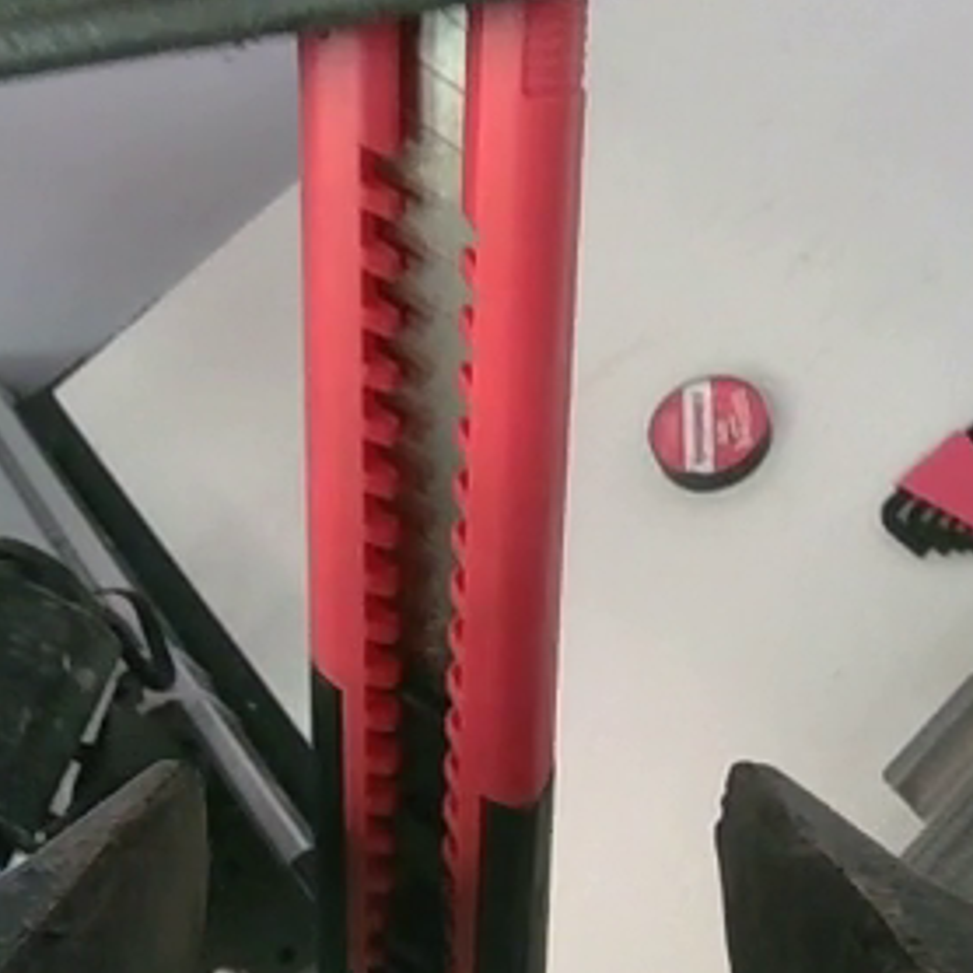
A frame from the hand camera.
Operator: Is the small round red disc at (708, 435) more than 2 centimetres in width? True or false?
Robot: true
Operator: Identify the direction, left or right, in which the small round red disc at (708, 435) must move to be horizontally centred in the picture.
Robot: left
